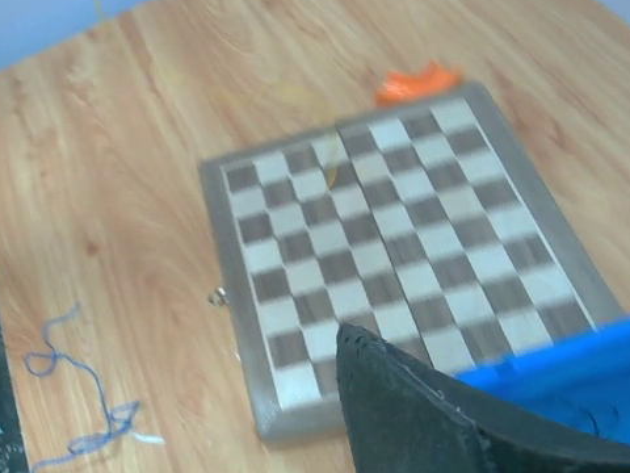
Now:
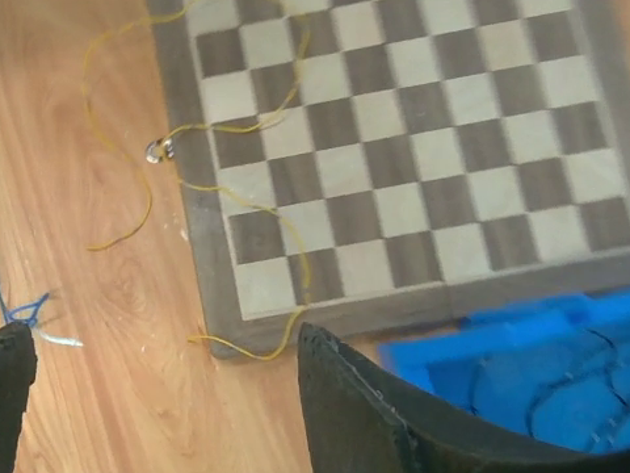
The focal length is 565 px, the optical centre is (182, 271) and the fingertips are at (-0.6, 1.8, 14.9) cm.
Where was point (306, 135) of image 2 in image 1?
[319, 277]
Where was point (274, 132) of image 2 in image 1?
[296, 277]
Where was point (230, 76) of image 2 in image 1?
[263, 244]
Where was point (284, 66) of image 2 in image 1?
[300, 233]
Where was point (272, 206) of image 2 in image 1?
[298, 328]
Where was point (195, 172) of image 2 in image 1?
[242, 309]
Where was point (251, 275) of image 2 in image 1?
[285, 377]
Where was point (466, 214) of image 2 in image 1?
[447, 322]
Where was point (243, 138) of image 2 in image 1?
[275, 283]
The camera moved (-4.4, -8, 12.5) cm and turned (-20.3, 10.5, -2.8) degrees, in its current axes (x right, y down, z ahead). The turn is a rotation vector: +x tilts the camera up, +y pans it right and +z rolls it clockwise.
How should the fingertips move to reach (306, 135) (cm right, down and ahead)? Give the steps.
Same point in image 1: (319, 277)
Lens distortion: small
Without the rotation = (319, 277) rotated by (20.3, -10.5, 2.8) degrees = (221, 76)
Disparity in x = 221 - 306 = -85 px
Pixels from centre = 221 - 182 = 39 px
Depth = (focal length * move right - pixels from centre * move ahead) / disparity = (565 * (-4.4) - 39 * 12.5) / (-85) = (-2486 - 487.5) / (-85) = -2973.5 / (-85) = 35.0 cm
Right of the camera = (x - centre x) * depth / focal length = (306 - 182) * 35.0 / 565 = 7.7 cm
Down from the camera = (y - centre y) * depth / focal length = (135 - 271) * 35.0 / 565 = -8.4 cm
Offset = (right, down, depth) - fingertips = (7.7, -8.4, 35.0) - (-0.6, 1.8, 14.9) = (8.3, -10.2, 20.1) cm
Is that point where the fingertips would close? no
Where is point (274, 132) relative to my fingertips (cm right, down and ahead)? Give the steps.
Same point in image 1: (296, 277)
Lens distortion: small
Without the rotation = (296, 277) rotated by (20.3, -10.5, 2.8) degrees = (198, 74)
Disparity in x = 198 - 274 = -76 px
Pixels from centre = 198 - 182 = 16 px
Depth = (focal length * move right - pixels from centre * move ahead) / disparity = (565 * (-4.4) - 16 * 12.5) / (-76) = (-2486 - 200) / (-76) = -2686 / (-76) = 35.3 cm
Right of the camera = (x - centre x) * depth / focal length = (274 - 182) * 35.3 / 565 = 5.7 cm
Down from the camera = (y - centre y) * depth / focal length = (132 - 271) * 35.3 / 565 = -8.7 cm
Offset = (right, down, depth) - fingertips = (5.7, -8.7, 35.3) - (-0.6, 1.8, 14.9) = (6.3, -10.5, 20.4) cm
Is that point where the fingertips would close? no
